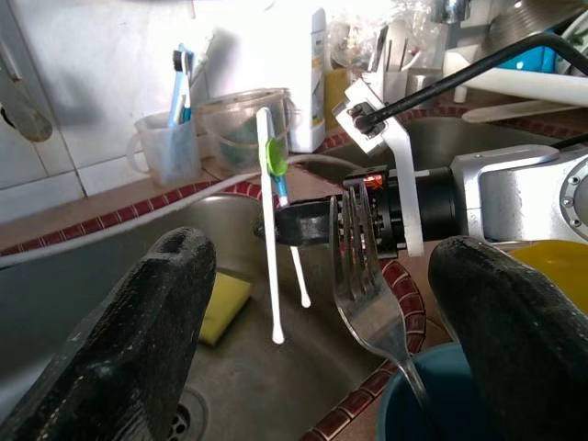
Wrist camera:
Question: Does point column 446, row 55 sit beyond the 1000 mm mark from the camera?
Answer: no

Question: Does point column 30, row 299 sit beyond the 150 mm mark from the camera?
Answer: yes

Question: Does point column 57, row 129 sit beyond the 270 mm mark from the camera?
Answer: yes

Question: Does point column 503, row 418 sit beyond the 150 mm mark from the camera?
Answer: no

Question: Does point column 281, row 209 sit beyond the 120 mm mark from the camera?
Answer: yes

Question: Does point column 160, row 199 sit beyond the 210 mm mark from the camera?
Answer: yes

